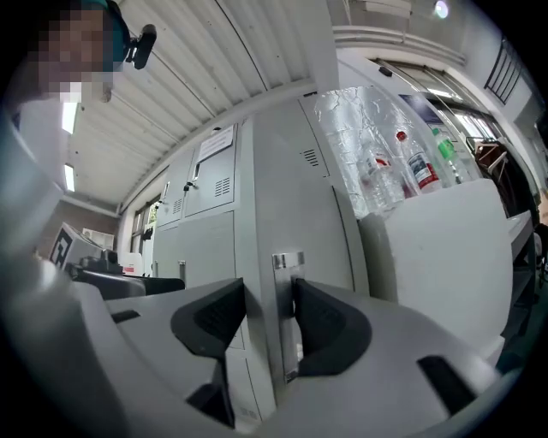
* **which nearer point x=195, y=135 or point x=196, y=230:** Point x=196, y=230
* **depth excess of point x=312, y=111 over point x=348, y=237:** 137 mm
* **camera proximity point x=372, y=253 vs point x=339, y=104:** Point x=372, y=253
